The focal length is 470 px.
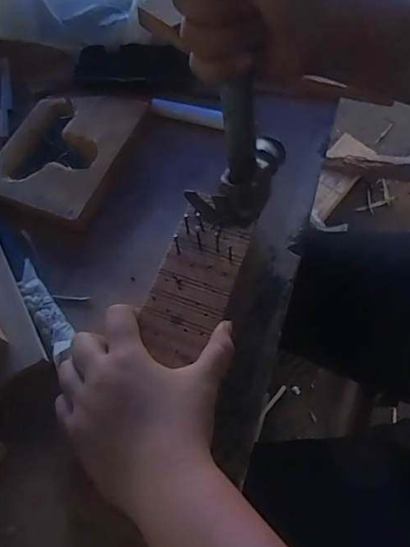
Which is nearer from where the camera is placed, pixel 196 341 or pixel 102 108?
pixel 196 341

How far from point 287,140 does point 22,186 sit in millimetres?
245

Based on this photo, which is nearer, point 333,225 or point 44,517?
point 44,517

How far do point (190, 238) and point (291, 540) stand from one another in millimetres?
263

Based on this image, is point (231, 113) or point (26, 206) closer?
point (231, 113)

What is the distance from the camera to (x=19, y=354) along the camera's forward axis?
36.5 centimetres

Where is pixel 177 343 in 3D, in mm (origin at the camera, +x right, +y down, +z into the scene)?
(-20, 51, 346)

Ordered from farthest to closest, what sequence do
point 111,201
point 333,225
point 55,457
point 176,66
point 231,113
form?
point 333,225 → point 176,66 → point 111,201 → point 55,457 → point 231,113

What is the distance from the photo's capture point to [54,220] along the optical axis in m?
0.409

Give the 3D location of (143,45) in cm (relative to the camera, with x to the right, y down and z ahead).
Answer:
(-6.3, -23.8, 49.1)

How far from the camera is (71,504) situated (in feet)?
1.052

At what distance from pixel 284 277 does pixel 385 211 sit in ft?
3.045

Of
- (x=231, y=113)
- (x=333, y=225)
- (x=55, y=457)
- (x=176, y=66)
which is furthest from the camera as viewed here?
(x=333, y=225)

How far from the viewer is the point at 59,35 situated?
0.500 metres

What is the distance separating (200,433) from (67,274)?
191mm

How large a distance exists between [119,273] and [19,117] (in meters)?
0.214

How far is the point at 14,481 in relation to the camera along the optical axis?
1.093 ft

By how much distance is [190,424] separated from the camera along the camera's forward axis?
281 millimetres

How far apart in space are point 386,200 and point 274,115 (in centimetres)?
88.4

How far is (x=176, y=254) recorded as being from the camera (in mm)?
379

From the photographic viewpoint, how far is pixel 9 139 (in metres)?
0.448

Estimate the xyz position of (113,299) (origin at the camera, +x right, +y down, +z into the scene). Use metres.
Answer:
(-0.075, 0.021, 0.392)

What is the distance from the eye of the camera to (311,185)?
432mm
